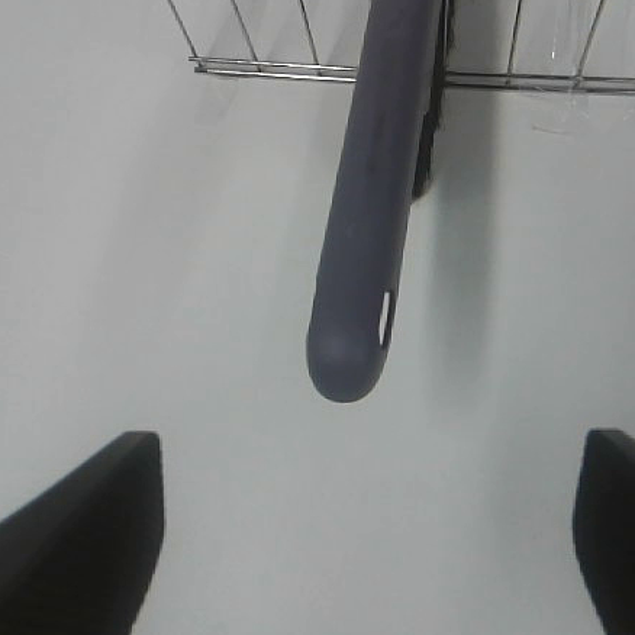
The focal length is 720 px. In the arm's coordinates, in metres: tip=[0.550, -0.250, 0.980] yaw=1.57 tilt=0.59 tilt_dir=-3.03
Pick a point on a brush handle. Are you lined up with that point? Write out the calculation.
Brush handle: pixel (367, 218)
Where the gripper would land: (393, 467)
Offset right in the image ≈ -0.007 m
Offset up in the image ≈ 0.087 m
Image right, in the arm's axes = (cos(yaw), sin(yaw)) = (cos(1.57), sin(1.57)) = (0.001, 1.000)
Image up, in the arm's axes = (-sin(yaw), cos(yaw)) = (-1.000, 0.001)
Move = offset right * image right + offset up * image up = -0.007 * (0.001, 1.000) + 0.087 * (-1.000, 0.001) = (-0.087, -0.007) m
Target = tip + move = (0.550, -0.250) + (-0.087, -0.007) = (0.463, -0.257) m
Length of the move = sqrt((-0.087)^2 + (-0.007)^2) = 0.087 m
Lined up (within 0.02 m)? 0.087 >= 0.02, so no
